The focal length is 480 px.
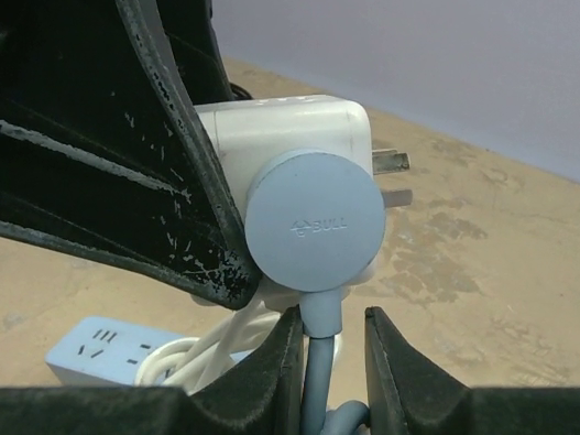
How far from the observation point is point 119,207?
0.12 metres

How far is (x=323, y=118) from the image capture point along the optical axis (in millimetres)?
128

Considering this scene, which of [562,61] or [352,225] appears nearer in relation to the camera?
[352,225]

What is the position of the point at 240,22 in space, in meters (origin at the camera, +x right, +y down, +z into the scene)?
(-0.080, -0.326, 0.825)

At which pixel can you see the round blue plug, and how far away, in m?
[314, 221], 0.119 m

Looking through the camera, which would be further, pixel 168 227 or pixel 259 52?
pixel 259 52

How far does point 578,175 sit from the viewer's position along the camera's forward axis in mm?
598

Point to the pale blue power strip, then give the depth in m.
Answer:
(105,350), 0.316 m

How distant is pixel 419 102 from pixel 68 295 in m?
0.52

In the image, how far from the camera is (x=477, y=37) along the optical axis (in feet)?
1.99

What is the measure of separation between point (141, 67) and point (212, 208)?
36 mm

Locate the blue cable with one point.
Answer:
[321,428]

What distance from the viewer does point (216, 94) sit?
0.588 feet

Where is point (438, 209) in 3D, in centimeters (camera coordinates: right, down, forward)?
(16.4, -0.8, 51.1)

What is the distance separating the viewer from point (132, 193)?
4.75 inches

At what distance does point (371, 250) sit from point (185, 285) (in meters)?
0.05

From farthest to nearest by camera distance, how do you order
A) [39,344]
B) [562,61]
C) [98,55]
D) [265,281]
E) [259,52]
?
[259,52] > [562,61] > [39,344] > [265,281] > [98,55]

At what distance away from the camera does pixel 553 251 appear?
1.512 ft

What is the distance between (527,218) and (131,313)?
1.352ft

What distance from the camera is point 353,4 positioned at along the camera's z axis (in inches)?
27.11
